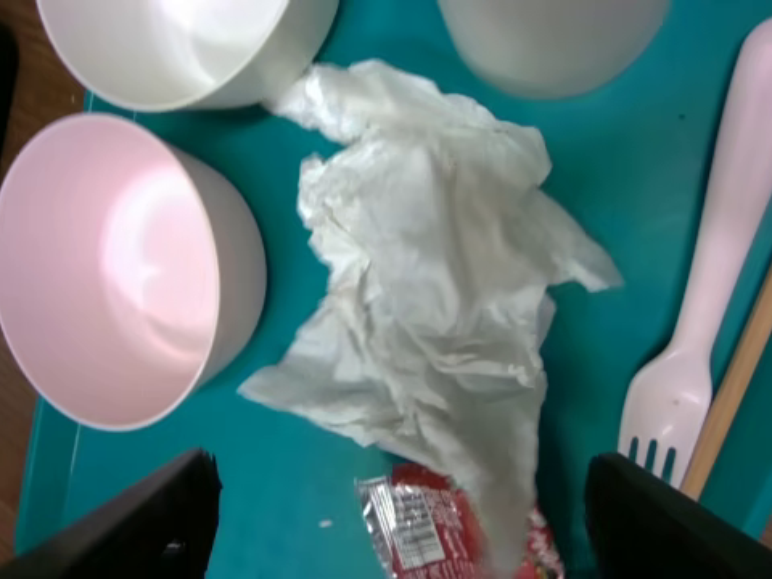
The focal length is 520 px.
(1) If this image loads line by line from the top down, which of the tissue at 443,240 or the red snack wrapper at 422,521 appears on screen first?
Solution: the tissue
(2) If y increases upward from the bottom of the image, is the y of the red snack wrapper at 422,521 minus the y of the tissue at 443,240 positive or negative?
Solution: negative
